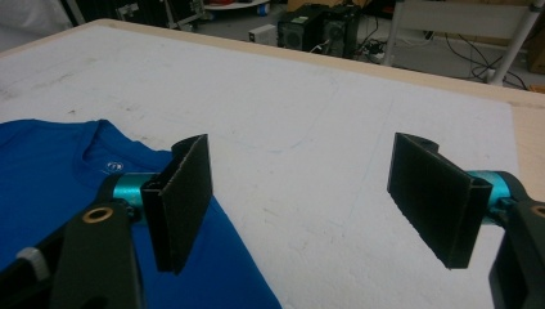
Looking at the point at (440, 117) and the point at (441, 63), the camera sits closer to the point at (440, 117).
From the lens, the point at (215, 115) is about 34.0 cm away.
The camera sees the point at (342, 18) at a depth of 158.4 cm.
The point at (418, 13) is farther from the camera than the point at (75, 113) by 111.6 cm.
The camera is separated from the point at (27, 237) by 21.8 cm.
